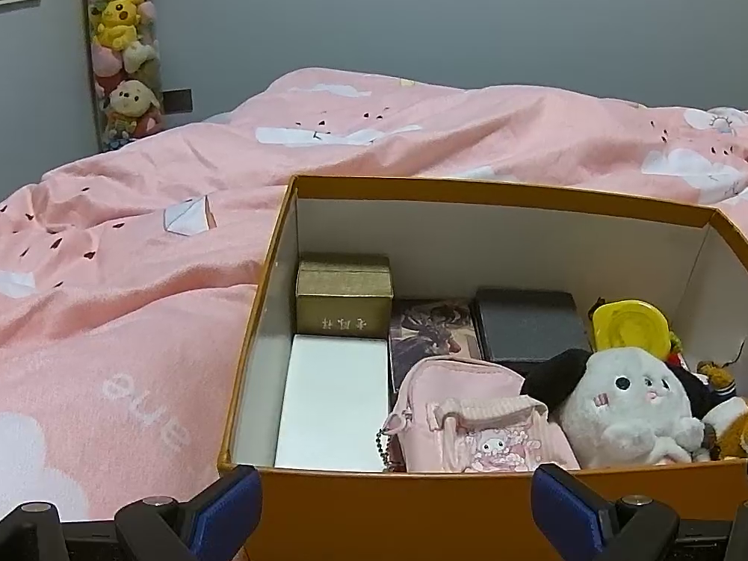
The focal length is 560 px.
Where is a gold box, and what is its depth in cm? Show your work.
Location: (344, 295)
Opposite edges: (341, 336), (345, 256)
Size in pixels = sqrt((345 - 341)**2 + (336 - 256)**2) = 80 px
True size ~ 5.2 cm
Distance = focal length * true size / size in pixels = 560 * 5.2 / 80 = 36.4 cm
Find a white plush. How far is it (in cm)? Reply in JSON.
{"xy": [626, 407], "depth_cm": 25.8}
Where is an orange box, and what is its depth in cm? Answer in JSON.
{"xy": [432, 530], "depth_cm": 20.2}
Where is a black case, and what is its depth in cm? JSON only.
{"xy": [533, 325], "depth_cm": 35.6}
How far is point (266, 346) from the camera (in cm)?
25.9
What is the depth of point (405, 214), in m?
0.346
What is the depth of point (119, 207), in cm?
51.0
